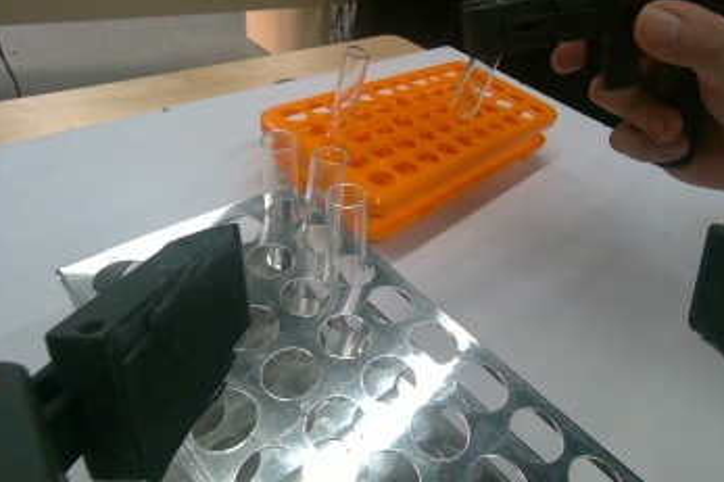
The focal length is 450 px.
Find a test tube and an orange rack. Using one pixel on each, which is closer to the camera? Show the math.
Test tube: pixel (345, 195), depth: about 17.7 cm
Orange rack: pixel (422, 153), depth: about 32.0 cm
Comparison: 17.7 < 32.0
Closer to the camera: test tube
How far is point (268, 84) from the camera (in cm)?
49.4
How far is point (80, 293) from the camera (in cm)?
15.7
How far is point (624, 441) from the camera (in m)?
0.236
